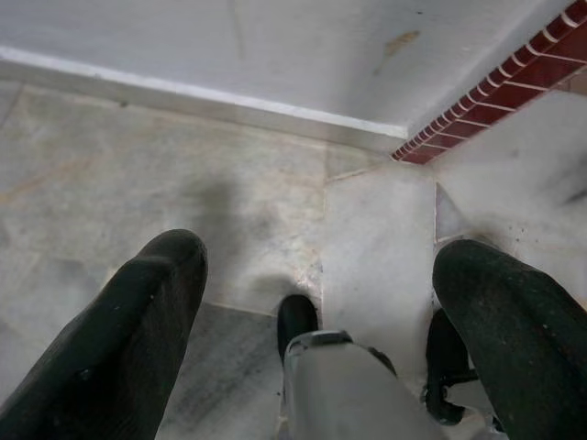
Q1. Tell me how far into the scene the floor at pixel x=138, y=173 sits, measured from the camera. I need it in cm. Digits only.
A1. 66.5

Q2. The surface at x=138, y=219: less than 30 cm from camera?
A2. no

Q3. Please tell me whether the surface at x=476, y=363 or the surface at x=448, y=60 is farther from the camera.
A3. surface at x=448, y=60

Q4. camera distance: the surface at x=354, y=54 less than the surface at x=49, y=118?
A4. yes

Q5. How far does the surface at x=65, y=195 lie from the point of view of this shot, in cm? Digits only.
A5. 65.3

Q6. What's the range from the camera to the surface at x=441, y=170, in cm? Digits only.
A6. 70.2

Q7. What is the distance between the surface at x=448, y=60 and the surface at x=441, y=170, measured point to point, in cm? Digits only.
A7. 32.0

